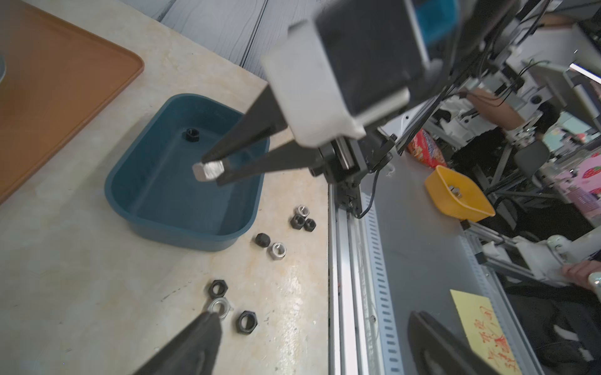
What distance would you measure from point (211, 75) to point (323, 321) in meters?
0.541

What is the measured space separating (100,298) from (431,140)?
1057 millimetres

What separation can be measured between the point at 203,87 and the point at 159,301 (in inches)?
16.16

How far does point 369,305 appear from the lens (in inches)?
14.46

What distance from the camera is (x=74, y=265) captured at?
0.728 feet

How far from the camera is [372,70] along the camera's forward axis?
0.199 feet

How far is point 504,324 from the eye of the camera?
0.521 metres

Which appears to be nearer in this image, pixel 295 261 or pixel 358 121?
pixel 358 121

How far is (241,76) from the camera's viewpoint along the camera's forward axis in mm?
557

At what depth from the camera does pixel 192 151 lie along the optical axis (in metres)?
0.362

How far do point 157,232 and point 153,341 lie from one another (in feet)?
0.346

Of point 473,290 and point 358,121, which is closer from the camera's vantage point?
point 358,121

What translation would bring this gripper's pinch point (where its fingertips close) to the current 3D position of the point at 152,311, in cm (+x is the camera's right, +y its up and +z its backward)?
(-17.2, -6.5, -13.6)

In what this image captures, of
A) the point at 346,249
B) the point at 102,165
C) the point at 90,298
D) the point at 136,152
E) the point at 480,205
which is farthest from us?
the point at 480,205

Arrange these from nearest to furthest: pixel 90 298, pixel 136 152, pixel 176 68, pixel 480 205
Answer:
pixel 90 298, pixel 136 152, pixel 176 68, pixel 480 205

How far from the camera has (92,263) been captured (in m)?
0.229

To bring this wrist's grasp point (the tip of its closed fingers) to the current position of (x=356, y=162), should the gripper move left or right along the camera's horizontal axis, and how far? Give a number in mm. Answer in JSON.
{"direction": "right", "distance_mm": 34}

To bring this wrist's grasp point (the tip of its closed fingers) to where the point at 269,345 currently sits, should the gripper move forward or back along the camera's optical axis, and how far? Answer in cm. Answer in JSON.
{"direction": "forward", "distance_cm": 17.2}

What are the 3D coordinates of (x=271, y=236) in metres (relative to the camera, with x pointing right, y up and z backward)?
(-0.060, -0.060, -0.350)

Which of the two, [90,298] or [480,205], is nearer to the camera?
[90,298]

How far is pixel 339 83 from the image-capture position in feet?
0.208

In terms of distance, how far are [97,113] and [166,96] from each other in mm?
114

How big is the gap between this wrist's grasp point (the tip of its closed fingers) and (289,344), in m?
0.227

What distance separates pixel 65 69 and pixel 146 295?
0.364m

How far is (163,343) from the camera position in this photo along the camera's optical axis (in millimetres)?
222

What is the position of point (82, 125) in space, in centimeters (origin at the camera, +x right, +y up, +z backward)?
(-32.0, 9.8, -29.9)

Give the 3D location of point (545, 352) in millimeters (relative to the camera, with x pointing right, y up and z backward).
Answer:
(609, -367, -533)
